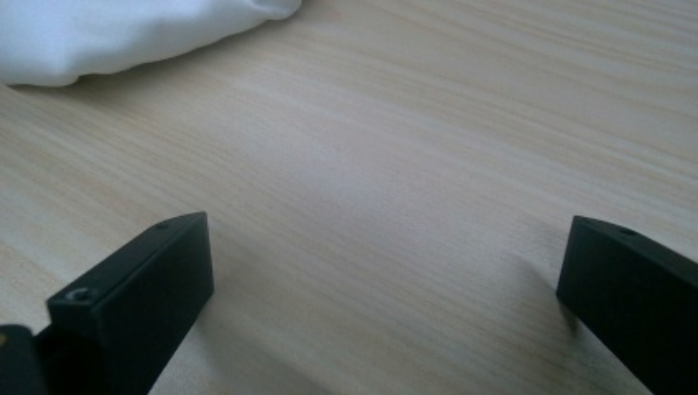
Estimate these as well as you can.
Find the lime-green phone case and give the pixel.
I'd need a view that shows the lime-green phone case, and this one doesn't.
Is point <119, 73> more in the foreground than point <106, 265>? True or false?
False
